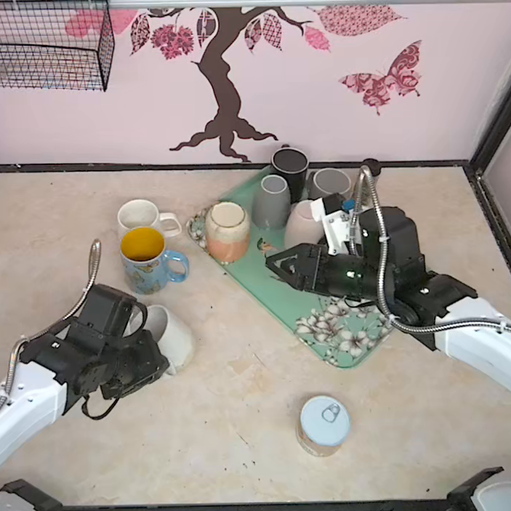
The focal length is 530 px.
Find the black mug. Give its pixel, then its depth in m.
(290, 161), 1.111 m
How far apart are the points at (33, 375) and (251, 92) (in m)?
0.782
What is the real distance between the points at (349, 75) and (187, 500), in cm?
86.2
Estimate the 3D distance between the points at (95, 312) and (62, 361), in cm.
8.4
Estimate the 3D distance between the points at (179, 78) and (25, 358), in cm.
70.4
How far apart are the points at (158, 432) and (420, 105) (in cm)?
87.8
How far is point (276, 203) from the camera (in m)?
1.067
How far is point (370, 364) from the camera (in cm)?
92.6
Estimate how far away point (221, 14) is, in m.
0.997
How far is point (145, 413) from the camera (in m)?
0.876
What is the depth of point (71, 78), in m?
0.884
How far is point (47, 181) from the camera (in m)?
1.203
